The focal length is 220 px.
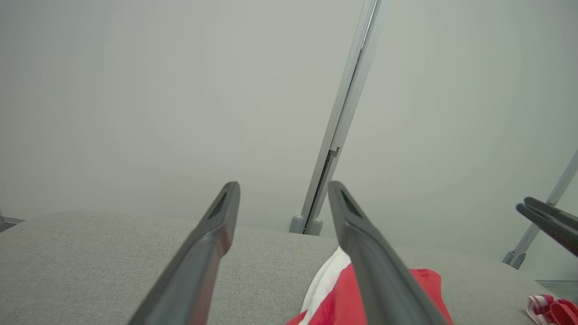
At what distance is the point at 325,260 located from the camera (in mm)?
377

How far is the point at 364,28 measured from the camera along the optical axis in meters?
0.60

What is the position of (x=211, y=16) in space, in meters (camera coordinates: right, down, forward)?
(-0.193, -0.389, 0.540)

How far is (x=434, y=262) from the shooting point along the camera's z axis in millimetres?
464

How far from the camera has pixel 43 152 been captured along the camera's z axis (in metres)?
0.59

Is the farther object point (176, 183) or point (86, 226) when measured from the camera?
point (176, 183)

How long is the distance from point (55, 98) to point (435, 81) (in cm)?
107.7

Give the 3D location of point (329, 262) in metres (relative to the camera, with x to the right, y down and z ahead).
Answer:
(0.067, 0.150, 0.364)

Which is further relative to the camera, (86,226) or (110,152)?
(110,152)

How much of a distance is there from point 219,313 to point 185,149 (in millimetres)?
514

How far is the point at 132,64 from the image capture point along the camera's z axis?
550 mm

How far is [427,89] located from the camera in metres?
0.68

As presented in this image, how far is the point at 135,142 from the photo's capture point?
61.8cm

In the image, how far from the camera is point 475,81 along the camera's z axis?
0.69 m

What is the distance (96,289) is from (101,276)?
0.82 inches

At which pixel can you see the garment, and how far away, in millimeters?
(338,302), 229 millimeters

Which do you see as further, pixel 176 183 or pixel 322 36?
pixel 176 183

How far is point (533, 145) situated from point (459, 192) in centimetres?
33.7
